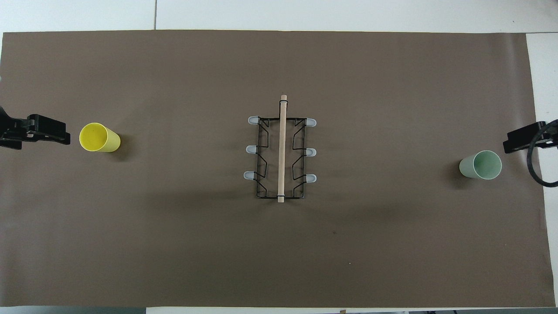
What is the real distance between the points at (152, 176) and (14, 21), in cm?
65.7
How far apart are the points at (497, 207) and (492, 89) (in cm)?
34.5
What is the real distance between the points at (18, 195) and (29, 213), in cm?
6.2
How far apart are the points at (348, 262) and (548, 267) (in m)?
0.55
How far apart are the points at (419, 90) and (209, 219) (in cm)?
71.6
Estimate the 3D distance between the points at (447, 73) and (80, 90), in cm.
108.7
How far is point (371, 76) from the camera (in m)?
0.88
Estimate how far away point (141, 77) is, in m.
0.88
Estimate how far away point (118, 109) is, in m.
0.88
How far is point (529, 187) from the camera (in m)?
0.85
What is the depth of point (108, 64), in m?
0.89
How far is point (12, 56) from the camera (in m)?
0.90
